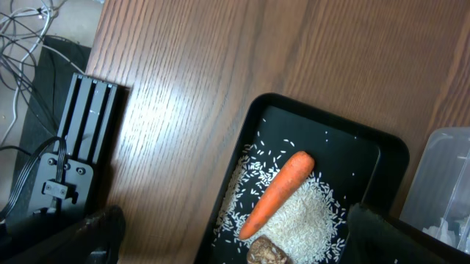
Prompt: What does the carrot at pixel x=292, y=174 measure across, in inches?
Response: Approximately 1.0 in.

